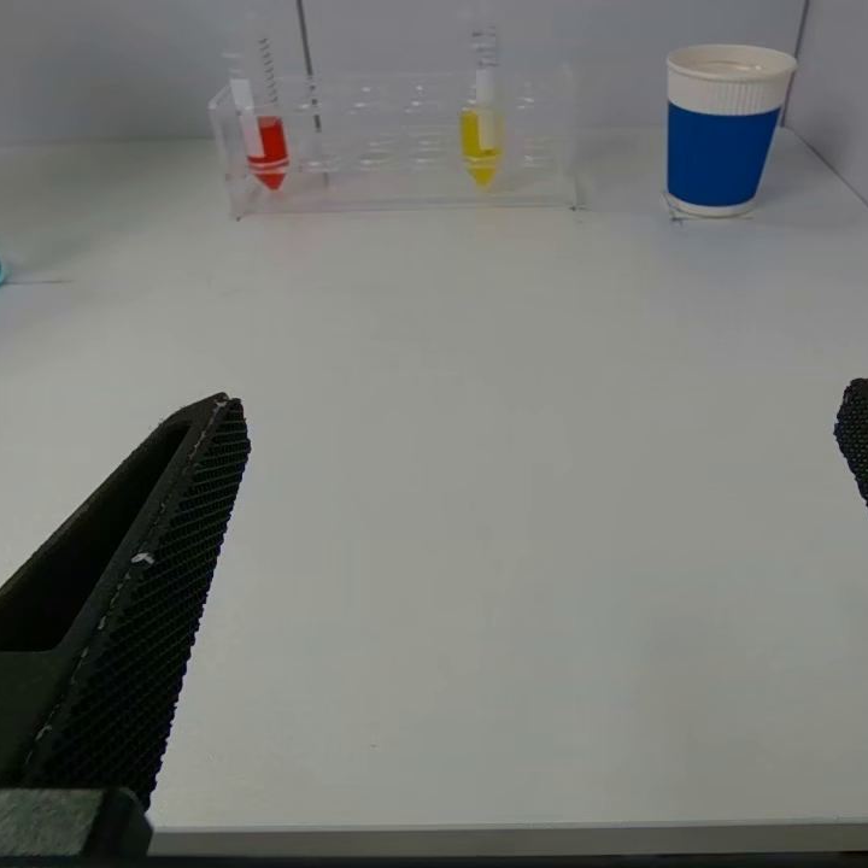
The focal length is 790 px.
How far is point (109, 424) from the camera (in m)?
0.35
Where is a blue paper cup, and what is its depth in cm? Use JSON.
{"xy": [731, 80], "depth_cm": 45.3}
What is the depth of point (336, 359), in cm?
39.2
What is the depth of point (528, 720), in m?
0.23
